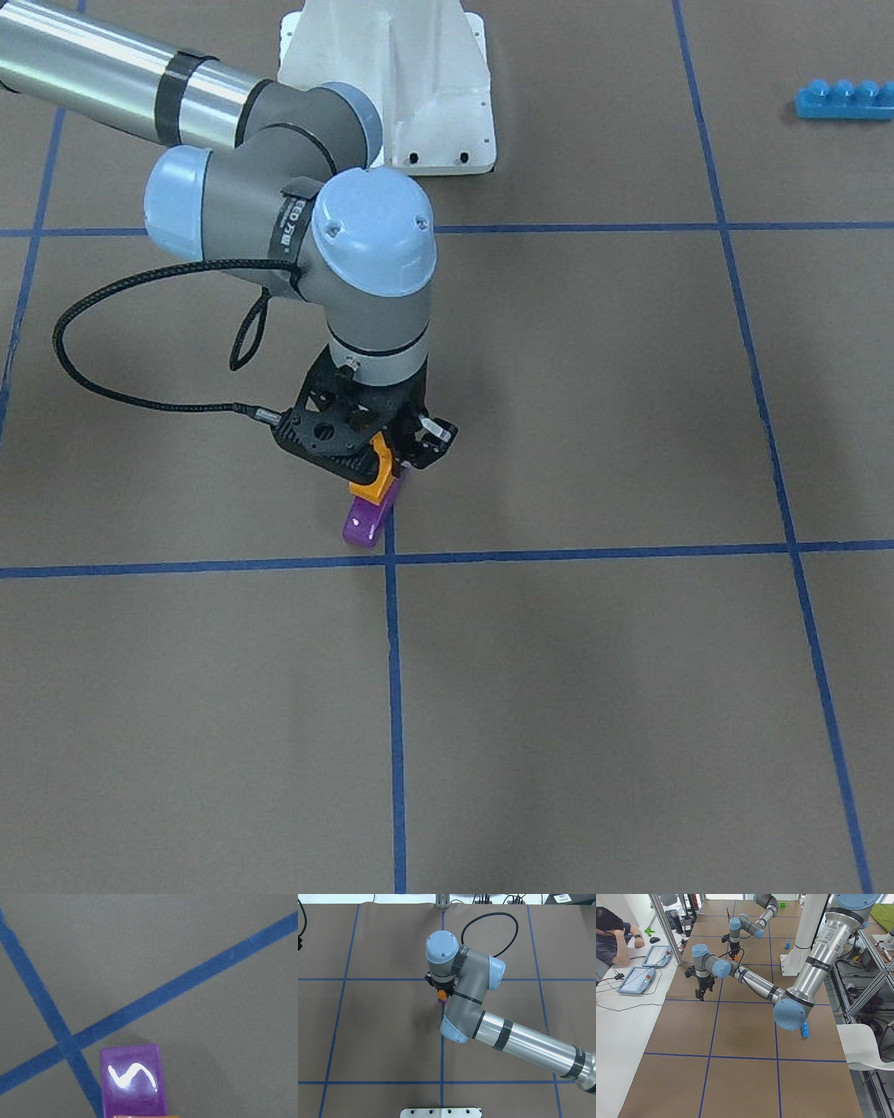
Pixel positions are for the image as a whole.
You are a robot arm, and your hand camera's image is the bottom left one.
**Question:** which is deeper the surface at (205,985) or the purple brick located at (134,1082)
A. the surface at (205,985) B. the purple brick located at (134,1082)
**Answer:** A

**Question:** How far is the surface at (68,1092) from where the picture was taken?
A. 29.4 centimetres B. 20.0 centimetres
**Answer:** B

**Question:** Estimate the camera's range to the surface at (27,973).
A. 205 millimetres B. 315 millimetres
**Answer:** A

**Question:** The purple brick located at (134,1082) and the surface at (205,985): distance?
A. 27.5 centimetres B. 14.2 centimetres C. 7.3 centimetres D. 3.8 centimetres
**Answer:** C

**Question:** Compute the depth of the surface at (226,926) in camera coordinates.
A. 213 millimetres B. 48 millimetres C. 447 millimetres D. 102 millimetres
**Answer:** A

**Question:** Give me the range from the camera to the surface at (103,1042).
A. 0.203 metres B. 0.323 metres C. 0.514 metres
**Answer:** A

